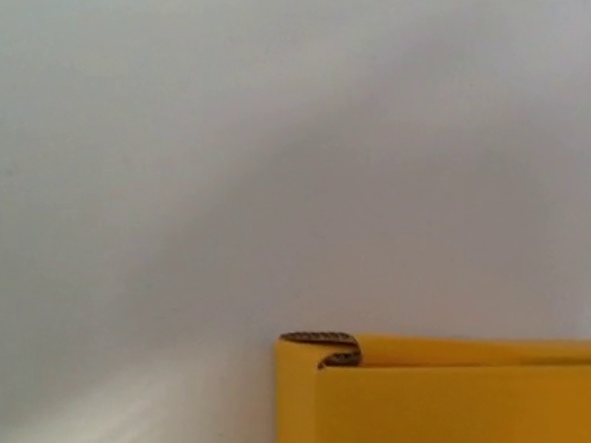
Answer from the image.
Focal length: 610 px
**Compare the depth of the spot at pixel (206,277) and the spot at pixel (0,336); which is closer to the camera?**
the spot at pixel (0,336)

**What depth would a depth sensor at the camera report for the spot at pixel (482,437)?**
4.6 inches

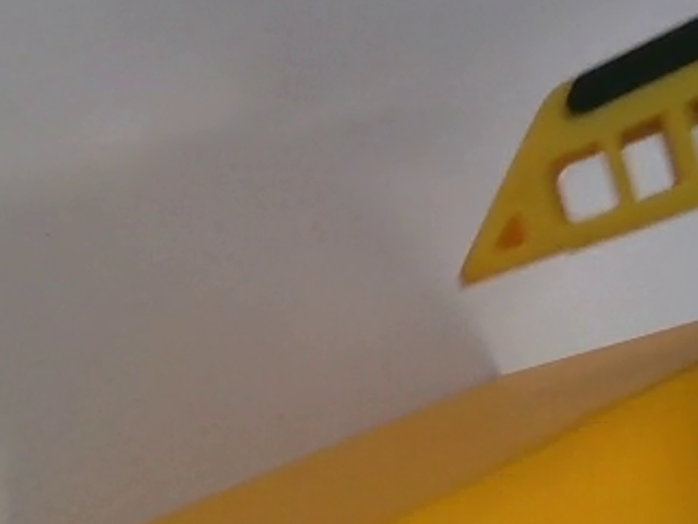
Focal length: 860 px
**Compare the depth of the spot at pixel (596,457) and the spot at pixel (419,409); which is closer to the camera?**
the spot at pixel (596,457)

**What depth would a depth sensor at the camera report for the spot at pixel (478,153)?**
11.2 inches

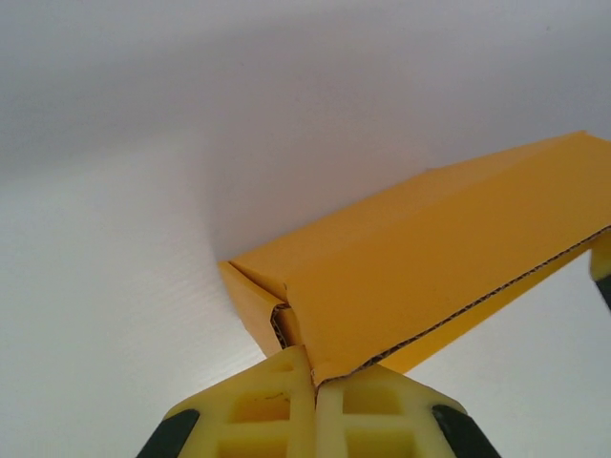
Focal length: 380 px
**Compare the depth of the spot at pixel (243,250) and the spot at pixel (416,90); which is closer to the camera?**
the spot at pixel (243,250)

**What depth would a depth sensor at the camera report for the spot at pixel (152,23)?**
7.3 inches

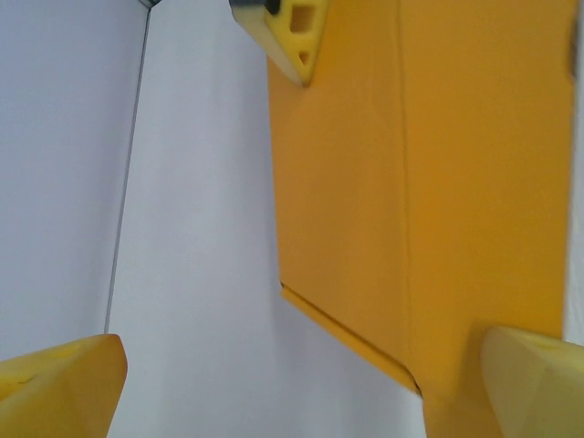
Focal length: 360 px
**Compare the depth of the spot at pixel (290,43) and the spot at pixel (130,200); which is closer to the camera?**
the spot at pixel (290,43)

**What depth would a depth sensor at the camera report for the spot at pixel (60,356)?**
3.1 inches

